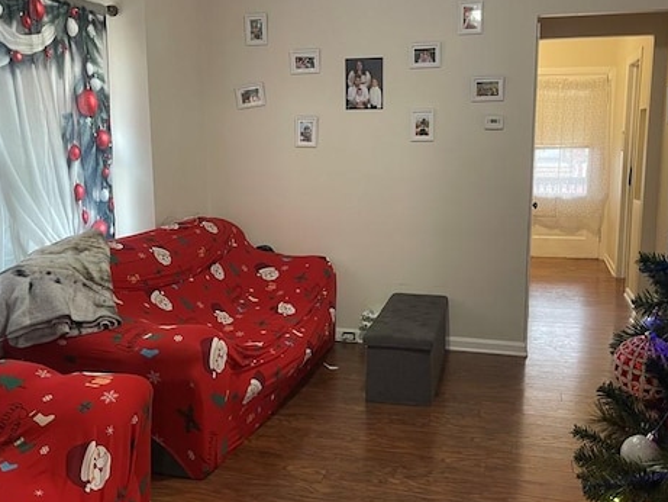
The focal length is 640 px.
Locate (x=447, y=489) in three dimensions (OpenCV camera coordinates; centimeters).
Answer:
(45, 94, 255)

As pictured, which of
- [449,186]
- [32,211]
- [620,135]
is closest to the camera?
[32,211]

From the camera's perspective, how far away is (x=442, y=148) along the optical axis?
4.01 meters

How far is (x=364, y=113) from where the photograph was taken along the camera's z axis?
4.10 meters

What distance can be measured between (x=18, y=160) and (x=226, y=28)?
1.77m

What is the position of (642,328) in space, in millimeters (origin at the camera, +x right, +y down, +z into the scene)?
(726, 182, 1502)

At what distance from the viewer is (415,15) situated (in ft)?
12.8

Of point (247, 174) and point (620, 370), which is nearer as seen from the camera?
point (620, 370)

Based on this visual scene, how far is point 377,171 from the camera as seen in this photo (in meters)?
4.15

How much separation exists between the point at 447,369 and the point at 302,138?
1741mm

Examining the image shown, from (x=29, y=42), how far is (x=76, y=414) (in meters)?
1.95

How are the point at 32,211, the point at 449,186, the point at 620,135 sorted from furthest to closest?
the point at 620,135 → the point at 449,186 → the point at 32,211

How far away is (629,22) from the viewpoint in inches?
185

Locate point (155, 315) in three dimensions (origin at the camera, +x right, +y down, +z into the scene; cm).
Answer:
(-84, 30, 304)

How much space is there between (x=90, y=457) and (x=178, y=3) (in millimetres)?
2982

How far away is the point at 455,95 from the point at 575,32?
1.40 meters

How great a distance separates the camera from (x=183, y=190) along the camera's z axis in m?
4.11

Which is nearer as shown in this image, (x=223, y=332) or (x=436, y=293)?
(x=223, y=332)

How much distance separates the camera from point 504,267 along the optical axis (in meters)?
4.04

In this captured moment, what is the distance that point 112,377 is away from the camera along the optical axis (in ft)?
6.97

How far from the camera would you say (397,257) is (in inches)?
166

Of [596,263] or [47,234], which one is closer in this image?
[47,234]

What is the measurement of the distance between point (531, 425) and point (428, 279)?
133cm
